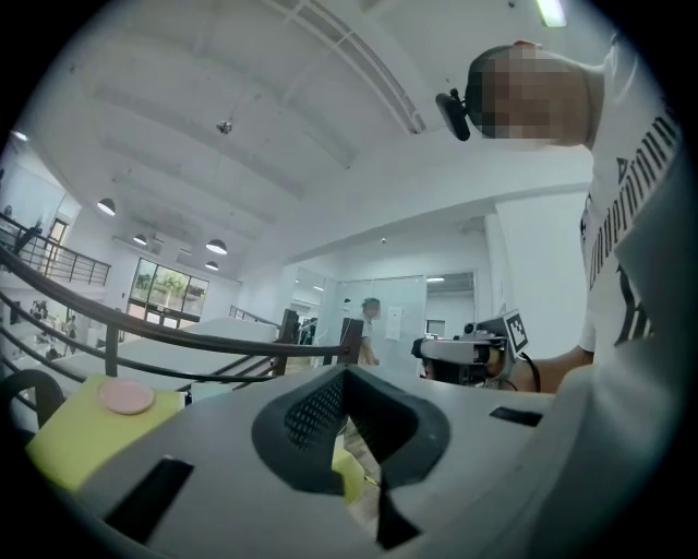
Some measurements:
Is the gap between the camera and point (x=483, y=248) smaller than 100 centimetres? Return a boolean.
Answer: False
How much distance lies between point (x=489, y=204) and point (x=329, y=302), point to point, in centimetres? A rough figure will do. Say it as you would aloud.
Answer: Four hundred thirty-four centimetres.
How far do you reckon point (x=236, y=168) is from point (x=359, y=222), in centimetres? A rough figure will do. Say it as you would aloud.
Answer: Three hundred twenty centimetres.
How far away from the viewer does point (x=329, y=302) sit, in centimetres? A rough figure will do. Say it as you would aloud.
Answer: Four hundred seventy-nine centimetres.
